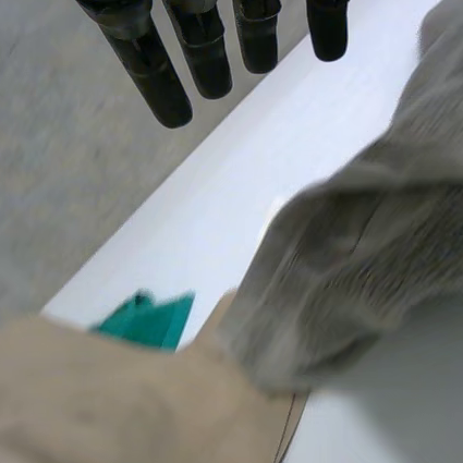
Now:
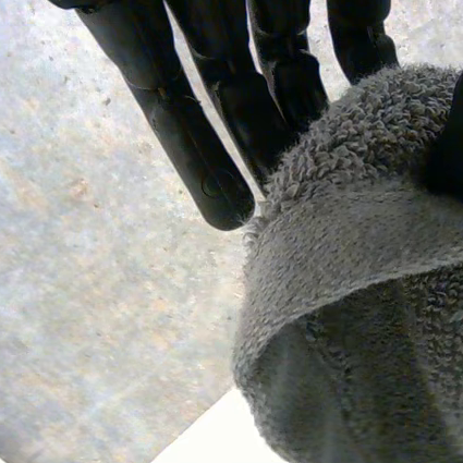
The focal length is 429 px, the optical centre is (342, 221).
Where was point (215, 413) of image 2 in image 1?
[100, 254]
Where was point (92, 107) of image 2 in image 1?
out of view
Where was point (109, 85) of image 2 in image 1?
out of view
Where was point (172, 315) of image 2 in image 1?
[22, 152]
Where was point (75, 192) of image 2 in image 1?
out of view
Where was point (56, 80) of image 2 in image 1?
out of view
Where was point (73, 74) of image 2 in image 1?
out of view
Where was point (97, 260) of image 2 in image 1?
out of view
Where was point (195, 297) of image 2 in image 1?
[48, 130]
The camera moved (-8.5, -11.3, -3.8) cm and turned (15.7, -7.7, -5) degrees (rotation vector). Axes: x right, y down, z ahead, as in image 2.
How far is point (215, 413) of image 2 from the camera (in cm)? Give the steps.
Match in image 1: (100, 254)
Lens distortion: small
Corrected for the turn = (100, 254) rotated by (-15.7, 7.7, 5) degrees = (154, 352)
Parallax in x = 154 - 215 = -61 px
Pixels from centre = 154 - 342 = -188 px
Depth = (focal length * move right - pixels from centre * move ahead) / parallax = (429 * (-8.5) - (-188) * (-3.8)) / (-61) = (-3646.5 - 714.4) / (-61) = -4360.9 / (-61) = 71.5 cm
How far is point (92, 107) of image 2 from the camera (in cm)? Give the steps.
Match in image 1: out of view, so can't triangulate
Depth ~ 62.4 cm
